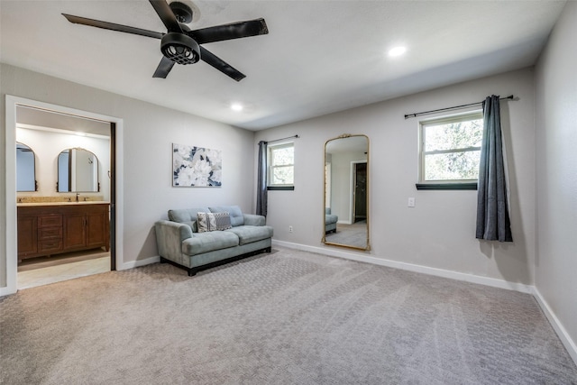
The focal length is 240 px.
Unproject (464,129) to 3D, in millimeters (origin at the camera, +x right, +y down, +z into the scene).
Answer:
(2287, -819, 3156)

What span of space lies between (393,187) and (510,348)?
2.25 m

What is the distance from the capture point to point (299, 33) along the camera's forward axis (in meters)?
2.15

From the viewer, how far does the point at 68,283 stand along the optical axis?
3008 mm

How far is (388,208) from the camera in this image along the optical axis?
3.72 metres

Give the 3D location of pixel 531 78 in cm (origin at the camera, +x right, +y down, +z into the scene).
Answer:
(273, -128, 273)

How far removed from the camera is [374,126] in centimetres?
387

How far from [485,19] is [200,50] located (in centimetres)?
231

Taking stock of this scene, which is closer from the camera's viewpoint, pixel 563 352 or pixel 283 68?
pixel 563 352

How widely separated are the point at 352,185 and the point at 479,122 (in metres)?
1.85

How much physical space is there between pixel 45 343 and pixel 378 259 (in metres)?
3.77

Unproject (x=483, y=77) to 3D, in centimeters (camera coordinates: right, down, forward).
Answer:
(239, -140, 297)

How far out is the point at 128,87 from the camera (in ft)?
10.8

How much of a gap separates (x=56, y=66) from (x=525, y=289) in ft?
19.1

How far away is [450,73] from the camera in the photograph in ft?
9.44

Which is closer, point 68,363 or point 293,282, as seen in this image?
point 68,363

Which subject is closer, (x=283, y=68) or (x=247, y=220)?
(x=283, y=68)

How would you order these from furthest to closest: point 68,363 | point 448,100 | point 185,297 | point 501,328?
point 448,100
point 185,297
point 501,328
point 68,363

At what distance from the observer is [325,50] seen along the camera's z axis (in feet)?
7.93

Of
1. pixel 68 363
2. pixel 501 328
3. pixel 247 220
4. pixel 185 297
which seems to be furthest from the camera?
pixel 247 220

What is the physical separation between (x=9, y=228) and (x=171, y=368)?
8.89 ft

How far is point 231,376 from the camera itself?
149 centimetres

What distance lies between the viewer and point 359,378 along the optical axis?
4.87ft
